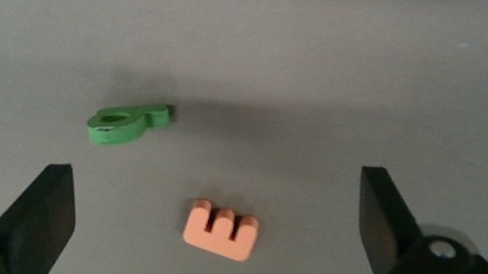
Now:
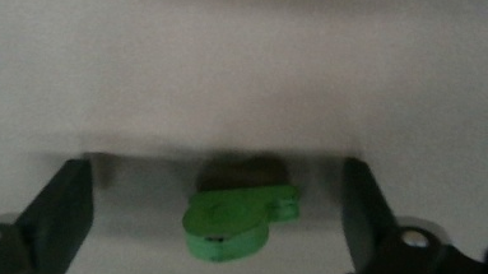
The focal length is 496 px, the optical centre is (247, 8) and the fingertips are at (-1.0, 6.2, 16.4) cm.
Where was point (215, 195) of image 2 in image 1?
[114, 108]
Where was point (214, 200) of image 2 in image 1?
[112, 110]
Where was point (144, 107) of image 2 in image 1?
[69, 48]
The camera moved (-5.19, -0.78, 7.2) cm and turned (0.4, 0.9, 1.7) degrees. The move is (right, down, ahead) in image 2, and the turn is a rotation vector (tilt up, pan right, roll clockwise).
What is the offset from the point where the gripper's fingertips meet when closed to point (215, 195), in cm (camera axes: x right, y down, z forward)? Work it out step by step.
Match in image 1: (114, 108)
Lens distortion: small
Without the rotation = (114, 108) rotated by (-0.4, -0.9, -1.7) degrees = (109, 116)
Shift in x = 109 - 215 = -106 px
Pixels from centre = 109 - 247 = -138 px
Depth = (focal length * move right - pixels from centre * move ahead) / shift = (496 * (-5.19) - (-138) * 7.2) / (-106) = (-2574.24 - (-993.6)) / (-106) = -1580.64 / (-106) = 14.9 cm
Right of the camera = (x - centre x) * depth / focal length = (215 - 247) * 14.9 / 496 = -1.0 cm
Down from the camera = (y - centre y) * depth / focal length = (195 - 8) * 14.9 / 496 = 5.6 cm
From the fingertips = (right, down, depth) - fingertips = (-1.0, 5.6, 14.9) - (-1.0, 6.2, 16.4) = (0.0, -0.6, -1.5) cm
Would the fingertips close on that exact spot? yes
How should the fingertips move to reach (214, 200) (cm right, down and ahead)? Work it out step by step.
Match in image 1: (112, 110)
Lens distortion: small
Without the rotation = (112, 110) rotated by (-0.4, -0.9, -1.7) degrees = (107, 118)
Shift in x = 107 - 214 = -107 px
Pixels from centre = 107 - 247 = -140 px
Depth = (focal length * move right - pixels from centre * move ahead) / shift = (496 * (-5.19) - (-140) * 7.2) / (-107) = (-2574.24 - (-1008)) / (-107) = -1566.24 / (-107) = 14.6 cm
Right of the camera = (x - centre x) * depth / focal length = (214 - 247) * 14.6 / 496 = -1.0 cm
Down from the camera = (y - centre y) * depth / focal length = (200 - 8) * 14.6 / 496 = 5.7 cm
From the fingertips = (right, down, depth) - fingertips = (-1.0, 5.7, 14.6) - (-1.0, 6.2, 16.4) = (0.0, -0.5, -1.8) cm
Would the fingertips close on that exact spot? yes
